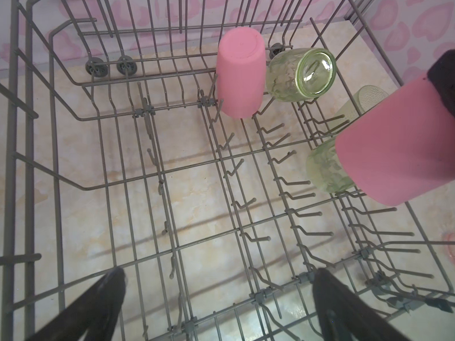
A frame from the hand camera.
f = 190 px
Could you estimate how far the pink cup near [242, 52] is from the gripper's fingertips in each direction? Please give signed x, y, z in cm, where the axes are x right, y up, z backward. (3.3, 18.9, -14.8)
